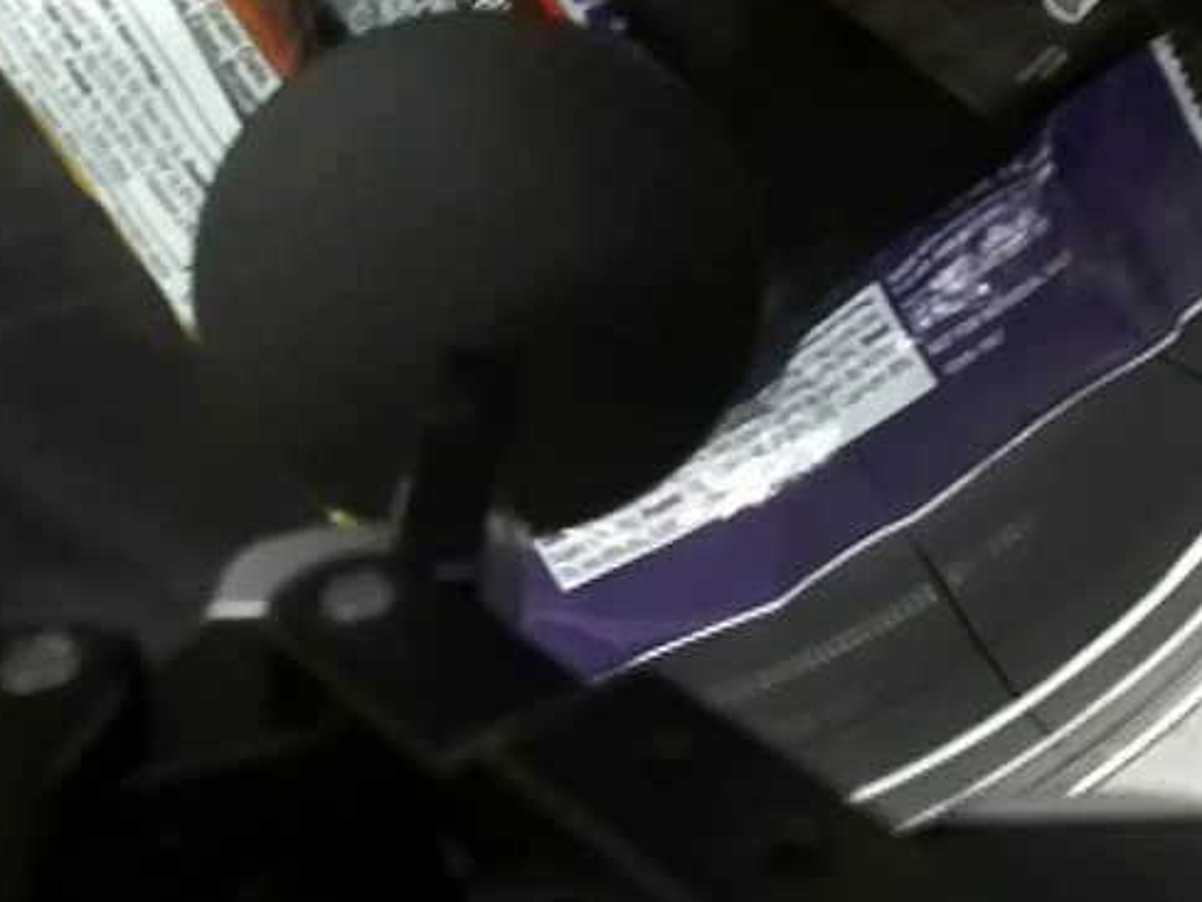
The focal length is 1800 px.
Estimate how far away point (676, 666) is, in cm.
31.8
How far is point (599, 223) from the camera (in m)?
0.172
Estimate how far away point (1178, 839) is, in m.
0.091
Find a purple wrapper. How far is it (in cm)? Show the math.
Pixel: (1062, 267)
Endpoints: (825, 314), (963, 478)
Apparent span = √((963 - 825)² + (478 - 314)²) = 214 px
Actual span ≈ 3.3 cm
Depth = focal length × actual span / apparent span = 1800 × 3.3 / 214 = 27.8 cm
